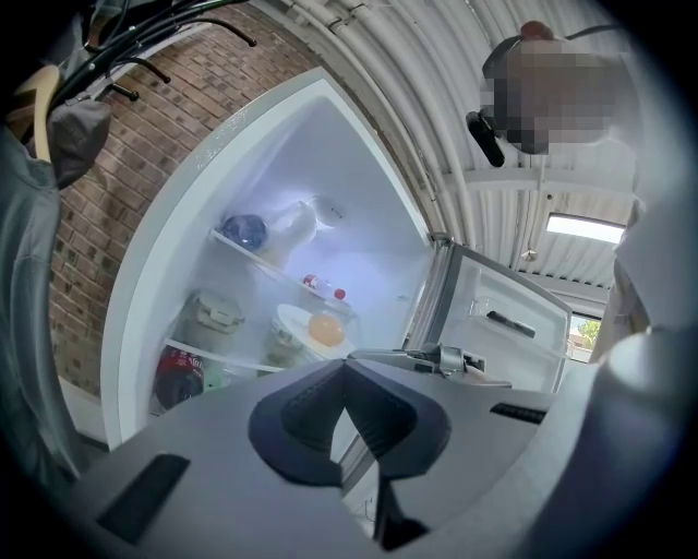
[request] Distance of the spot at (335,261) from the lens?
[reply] 65.9 cm
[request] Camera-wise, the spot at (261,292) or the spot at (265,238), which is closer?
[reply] the spot at (265,238)
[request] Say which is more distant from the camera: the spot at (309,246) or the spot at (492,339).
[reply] the spot at (309,246)
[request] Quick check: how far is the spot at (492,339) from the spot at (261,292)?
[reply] 68.4 cm
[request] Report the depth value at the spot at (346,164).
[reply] 25.9 cm
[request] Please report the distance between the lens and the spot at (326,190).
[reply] 34.5 cm
